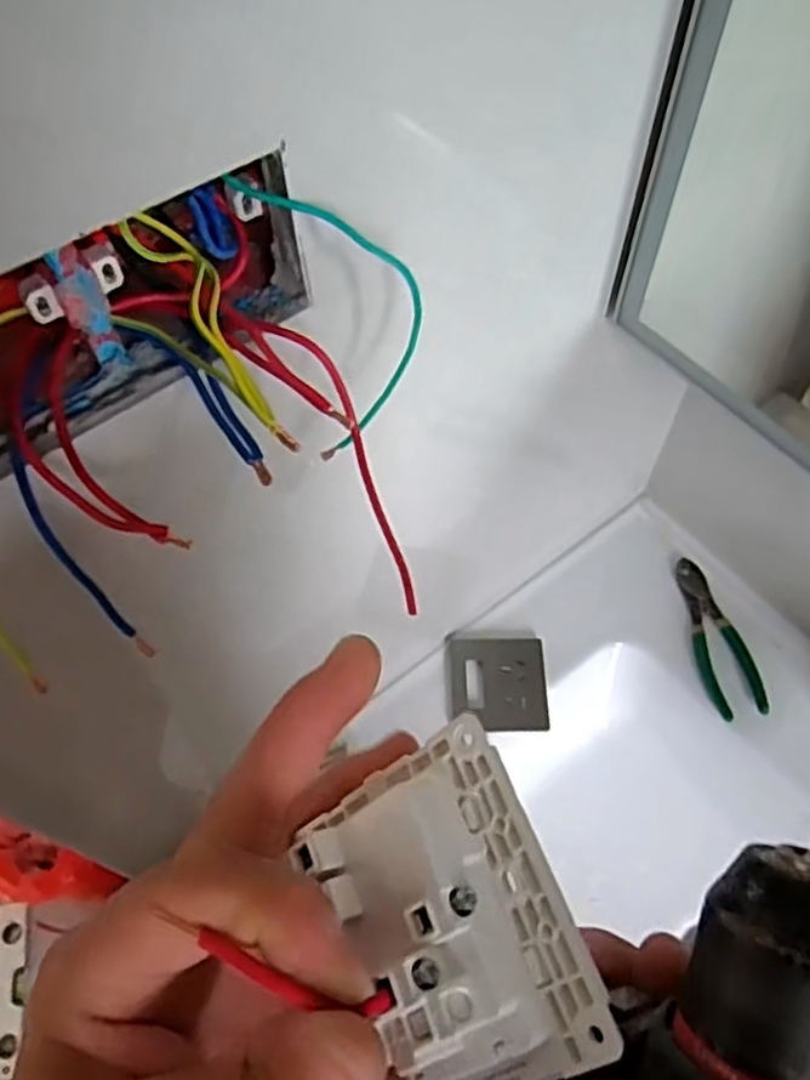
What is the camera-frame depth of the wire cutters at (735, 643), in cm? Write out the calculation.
Edge pixels: (673, 566), (732, 716)
Actual size parallel to the image plane ≈ 14.7 cm
Size in the image = √((732 - 673)² + (716 - 566)²) = 161 px
Focal length ≈ 800 px
Distance = focal length · actual size / size in the image = 800 · 14.7 / 161 = 73.0 cm
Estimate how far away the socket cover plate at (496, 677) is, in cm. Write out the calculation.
Edge pixels: (446, 683), (546, 683)
Actual size parallel to the image plane ≈ 9.1 cm
Size in the image = 546 - 446 = 100 px
Distance = focal length · actual size / size in the image = 800 · 9.1 / 100 = 72.8 cm
